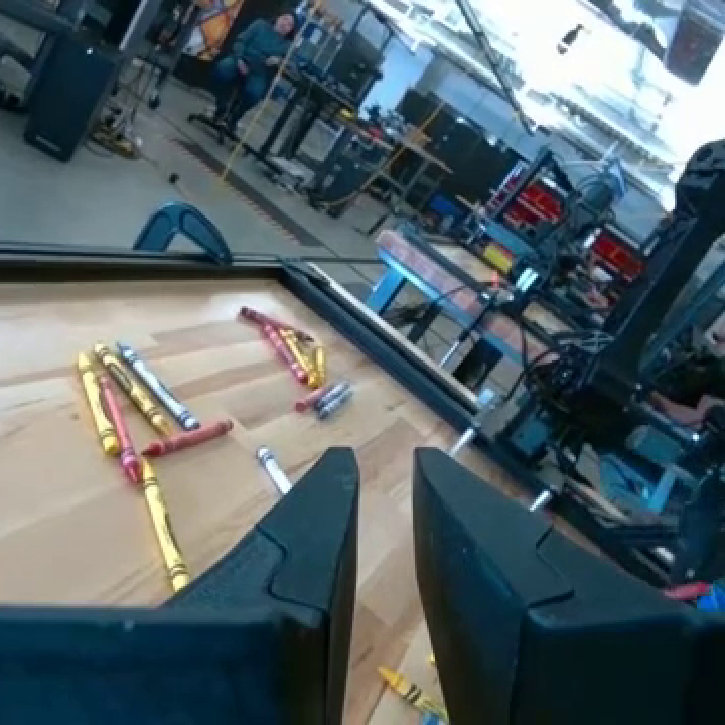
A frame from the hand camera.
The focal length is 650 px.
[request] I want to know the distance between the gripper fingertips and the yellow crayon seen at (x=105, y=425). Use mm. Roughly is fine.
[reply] ~312 mm
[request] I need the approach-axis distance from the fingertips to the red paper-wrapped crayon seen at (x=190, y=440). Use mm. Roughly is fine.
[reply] ~287 mm
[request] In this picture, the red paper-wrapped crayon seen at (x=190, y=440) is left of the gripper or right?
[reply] Left
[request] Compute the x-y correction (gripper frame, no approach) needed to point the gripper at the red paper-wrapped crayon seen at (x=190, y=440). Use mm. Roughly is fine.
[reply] Left 103 mm, then down 134 mm
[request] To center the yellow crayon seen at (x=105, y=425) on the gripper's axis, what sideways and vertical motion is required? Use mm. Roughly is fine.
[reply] Left 145 mm, then down 109 mm
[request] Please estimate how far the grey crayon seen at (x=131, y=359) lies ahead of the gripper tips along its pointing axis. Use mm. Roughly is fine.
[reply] ~336 mm
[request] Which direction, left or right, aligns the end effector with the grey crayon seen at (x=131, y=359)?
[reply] Left
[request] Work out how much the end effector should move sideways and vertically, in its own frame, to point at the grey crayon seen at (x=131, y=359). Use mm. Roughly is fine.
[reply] Left 151 mm, then down 96 mm
